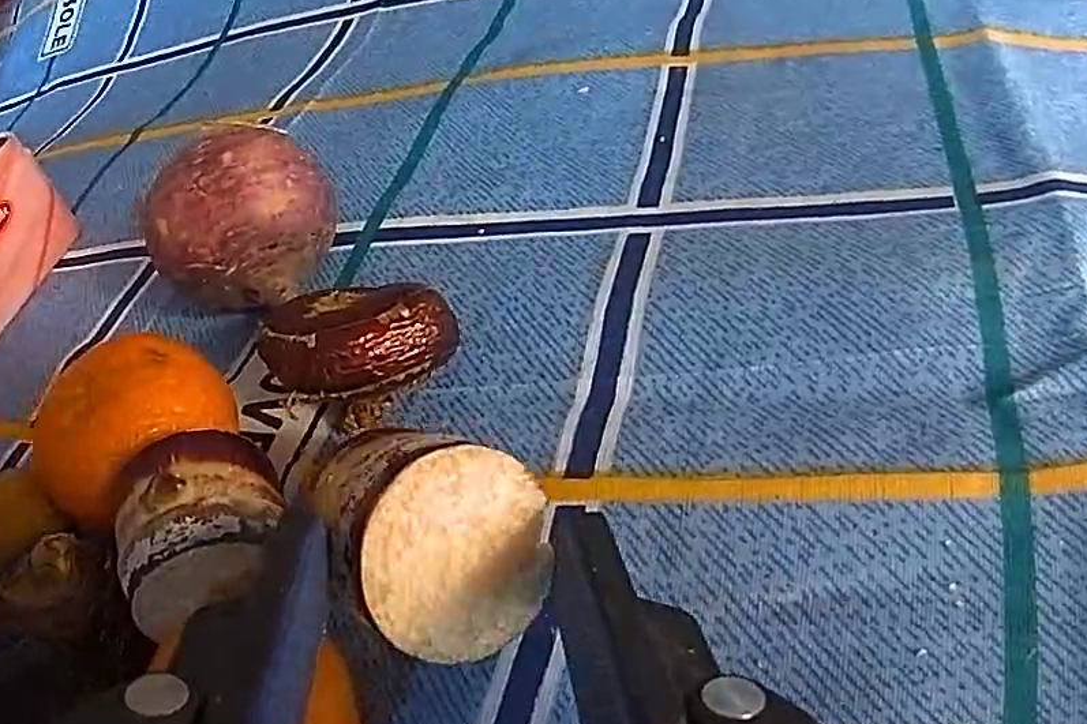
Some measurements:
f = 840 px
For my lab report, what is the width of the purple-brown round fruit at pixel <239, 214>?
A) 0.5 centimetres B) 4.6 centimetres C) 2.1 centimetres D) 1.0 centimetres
B)

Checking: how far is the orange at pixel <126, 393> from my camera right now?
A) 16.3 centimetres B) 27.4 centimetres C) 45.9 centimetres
A)

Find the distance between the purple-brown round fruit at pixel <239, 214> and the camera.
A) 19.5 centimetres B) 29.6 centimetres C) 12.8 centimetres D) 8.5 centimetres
A)

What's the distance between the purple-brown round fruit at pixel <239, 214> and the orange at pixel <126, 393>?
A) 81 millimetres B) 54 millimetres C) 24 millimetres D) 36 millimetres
B)

